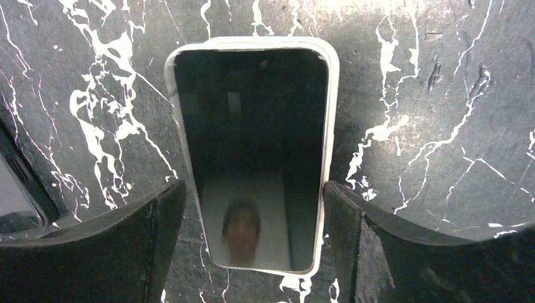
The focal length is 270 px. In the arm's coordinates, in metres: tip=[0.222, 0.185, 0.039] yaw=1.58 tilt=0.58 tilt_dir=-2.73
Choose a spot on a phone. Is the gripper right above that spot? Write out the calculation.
Phone: pixel (253, 85)
Where the gripper would land: (258, 179)
Offset right in the image ≈ -0.001 m
Offset up in the image ≈ 0.053 m
Image right, in the arm's axes = (cos(yaw), sin(yaw)) = (cos(1.58), sin(1.58)) = (-0.009, 1.000)
Image up, in the arm's axes = (-sin(yaw), cos(yaw)) = (-1.000, -0.009)
Move = offset right * image right + offset up * image up = -0.001 * (-0.009, 1.000) + 0.053 * (-1.000, -0.009) = (-0.053, -0.001) m
New position = tip + move = (0.222, 0.185) + (-0.053, -0.001) = (0.169, 0.184) m
Length of the move = sqrt((-0.053)^2 + (-0.001)^2) = 0.053 m
Lined up (within 0.02 m)? 0.053 >= 0.02, so no
